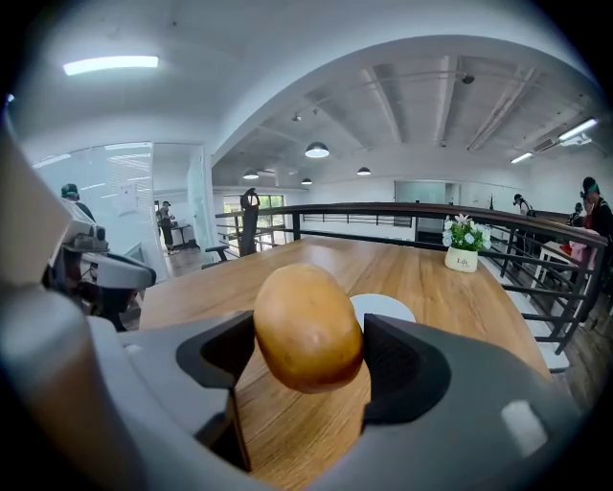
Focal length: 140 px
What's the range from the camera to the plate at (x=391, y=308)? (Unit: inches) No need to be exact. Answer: 10in.
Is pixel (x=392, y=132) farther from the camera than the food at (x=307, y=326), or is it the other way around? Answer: Pixel (x=392, y=132).
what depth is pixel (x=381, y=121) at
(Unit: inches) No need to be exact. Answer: 124in.
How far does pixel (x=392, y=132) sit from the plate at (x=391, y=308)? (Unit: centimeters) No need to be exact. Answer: 560cm.
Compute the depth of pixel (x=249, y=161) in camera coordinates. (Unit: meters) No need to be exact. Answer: 4.92m.
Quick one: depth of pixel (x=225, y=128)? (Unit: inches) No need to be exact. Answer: 72in.
